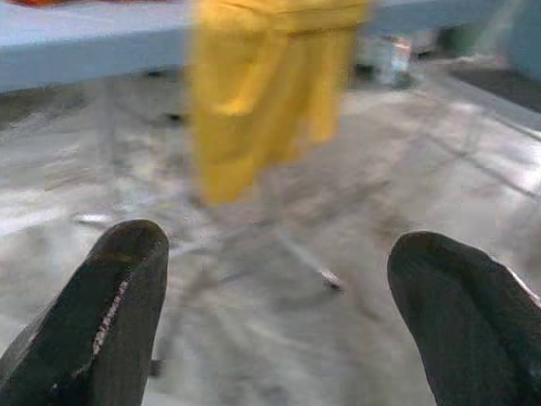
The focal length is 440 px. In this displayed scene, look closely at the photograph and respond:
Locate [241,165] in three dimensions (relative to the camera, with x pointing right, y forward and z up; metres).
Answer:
(-0.035, 0.519, 0.043)

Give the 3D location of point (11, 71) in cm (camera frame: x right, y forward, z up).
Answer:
(-23.0, 38.7, 11.7)

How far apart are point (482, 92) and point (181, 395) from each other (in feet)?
3.251

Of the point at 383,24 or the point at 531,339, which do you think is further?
the point at 383,24

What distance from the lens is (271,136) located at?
52.1cm

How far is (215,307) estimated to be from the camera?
0.992 metres

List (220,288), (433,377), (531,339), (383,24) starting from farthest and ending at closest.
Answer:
(220,288) → (383,24) → (433,377) → (531,339)

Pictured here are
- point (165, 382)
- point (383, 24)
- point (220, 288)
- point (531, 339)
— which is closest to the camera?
point (531, 339)

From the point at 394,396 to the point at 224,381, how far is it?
340 millimetres

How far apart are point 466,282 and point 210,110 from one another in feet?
1.371

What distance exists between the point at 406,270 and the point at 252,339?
891mm

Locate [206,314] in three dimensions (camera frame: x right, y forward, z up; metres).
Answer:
(-0.144, 0.976, -0.249)

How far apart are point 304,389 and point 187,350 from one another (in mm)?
252

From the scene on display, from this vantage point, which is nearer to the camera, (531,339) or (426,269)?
(531,339)

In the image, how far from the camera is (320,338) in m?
0.956

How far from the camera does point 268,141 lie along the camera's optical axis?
1.710ft

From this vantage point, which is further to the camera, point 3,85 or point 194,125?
point 194,125

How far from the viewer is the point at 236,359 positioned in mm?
901

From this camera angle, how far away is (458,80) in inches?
45.75

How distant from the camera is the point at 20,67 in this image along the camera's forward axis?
389mm

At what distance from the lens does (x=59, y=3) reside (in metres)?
0.463

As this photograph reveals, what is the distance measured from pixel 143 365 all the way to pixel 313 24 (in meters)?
0.460

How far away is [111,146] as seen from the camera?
0.861 meters
